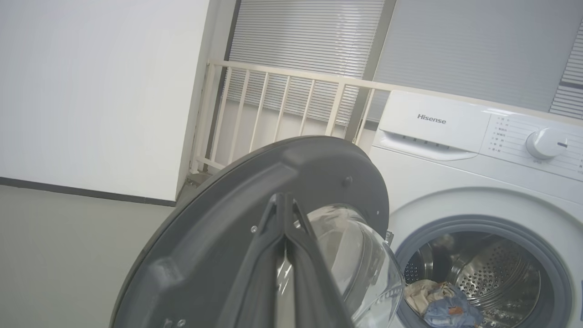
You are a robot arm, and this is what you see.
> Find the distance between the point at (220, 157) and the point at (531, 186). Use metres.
1.476 meters
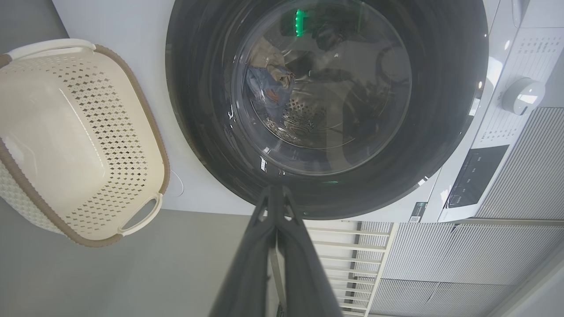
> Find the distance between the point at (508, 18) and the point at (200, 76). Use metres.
0.415 meters
